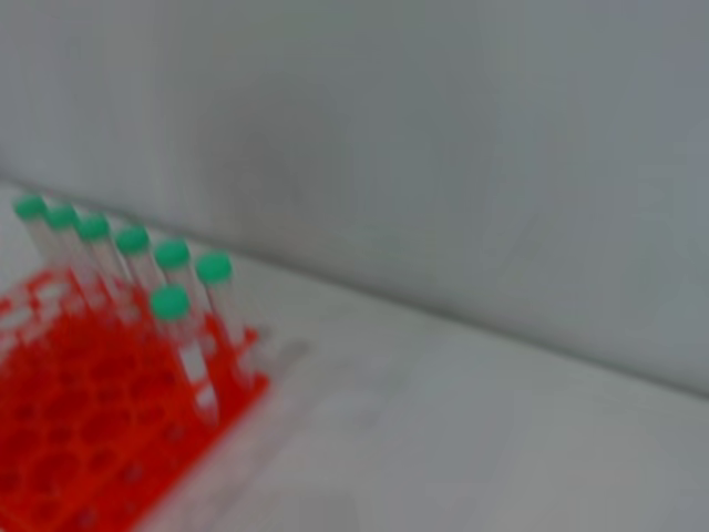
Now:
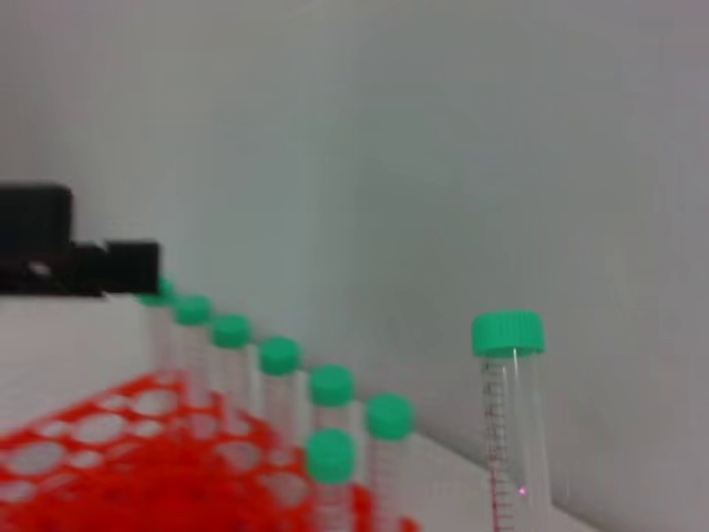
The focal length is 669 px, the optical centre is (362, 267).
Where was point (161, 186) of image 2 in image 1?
[14, 104]
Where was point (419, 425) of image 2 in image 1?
[278, 263]
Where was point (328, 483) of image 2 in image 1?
[171, 320]
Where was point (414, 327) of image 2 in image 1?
[253, 189]
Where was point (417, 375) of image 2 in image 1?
[265, 226]
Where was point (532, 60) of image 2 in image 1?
out of view
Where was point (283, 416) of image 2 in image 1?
[149, 281]
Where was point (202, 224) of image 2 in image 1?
[60, 132]
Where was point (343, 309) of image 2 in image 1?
[197, 185]
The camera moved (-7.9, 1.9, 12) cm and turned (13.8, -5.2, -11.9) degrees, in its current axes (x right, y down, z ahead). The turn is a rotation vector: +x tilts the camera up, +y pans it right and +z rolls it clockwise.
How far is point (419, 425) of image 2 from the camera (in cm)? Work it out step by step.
Same point in image 1: (278, 263)
Lens distortion: small
Without the rotation = (278, 263) rotated by (-13.8, 5.2, 11.9) degrees = (323, 414)
Shift in x = 323 - 419 = -96 px
Pixels from centre = 323 - 362 = -39 px
Depth = (focal length * move right - pixels from centre * move ahead) / shift = (669 * (-7.9) - (-39) * 12) / (-96) = (-5285.1 - (-468)) / (-96) = -4817.1 / (-96) = 50.2 cm
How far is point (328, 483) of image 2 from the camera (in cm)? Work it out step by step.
Same point in image 1: (171, 320)
Lens distortion: small
Without the rotation = (171, 320) rotated by (-13.8, 5.2, 11.9) degrees = (205, 448)
Shift in x = 205 - 328 = -123 px
Pixels from centre = 205 - 362 = -157 px
Depth = (focal length * move right - pixels from centre * move ahead) / shift = (669 * (-7.9) - (-157) * 12) / (-123) = (-5285.1 - (-1884)) / (-123) = -3401.1 / (-123) = 27.7 cm
